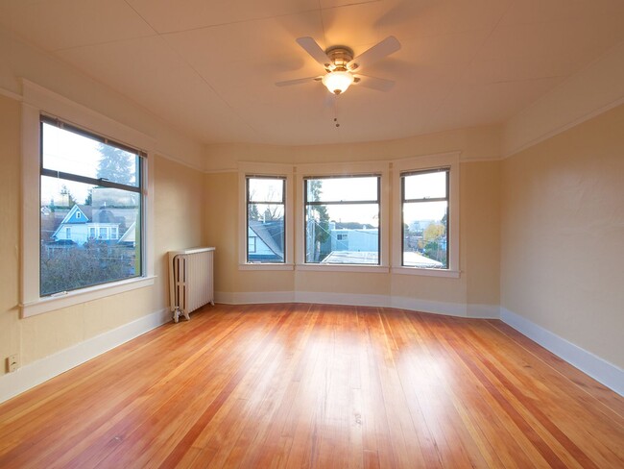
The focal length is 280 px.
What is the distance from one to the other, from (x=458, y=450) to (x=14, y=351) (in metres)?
3.23

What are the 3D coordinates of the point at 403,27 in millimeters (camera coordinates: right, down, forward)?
(673, -1519, 2066)

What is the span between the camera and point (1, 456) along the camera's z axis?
1.59 m

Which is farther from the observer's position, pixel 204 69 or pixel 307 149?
pixel 307 149

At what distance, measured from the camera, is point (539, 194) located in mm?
3217

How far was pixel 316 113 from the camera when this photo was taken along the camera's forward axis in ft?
11.7

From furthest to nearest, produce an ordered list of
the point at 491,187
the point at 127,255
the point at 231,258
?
1. the point at 231,258
2. the point at 491,187
3. the point at 127,255

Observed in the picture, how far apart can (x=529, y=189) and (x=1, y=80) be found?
16.8 feet

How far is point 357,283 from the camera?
4.76 m

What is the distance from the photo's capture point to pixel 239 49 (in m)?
2.32

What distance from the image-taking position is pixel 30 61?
229cm

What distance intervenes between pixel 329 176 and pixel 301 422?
12.2 feet

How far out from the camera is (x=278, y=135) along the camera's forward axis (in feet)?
14.3

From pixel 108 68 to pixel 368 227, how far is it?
12.6ft

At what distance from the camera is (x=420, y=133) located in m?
4.25

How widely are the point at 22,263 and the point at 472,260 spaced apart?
4.96m

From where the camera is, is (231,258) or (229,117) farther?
(231,258)

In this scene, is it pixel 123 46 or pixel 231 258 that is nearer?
pixel 123 46

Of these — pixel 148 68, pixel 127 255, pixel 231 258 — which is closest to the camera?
pixel 148 68

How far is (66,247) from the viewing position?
263 centimetres

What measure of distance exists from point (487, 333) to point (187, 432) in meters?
3.41

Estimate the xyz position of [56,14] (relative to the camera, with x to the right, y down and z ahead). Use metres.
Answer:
(-1.78, -1.53, 1.96)

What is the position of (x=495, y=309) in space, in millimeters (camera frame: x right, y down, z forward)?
(2608, 1069, 3992)
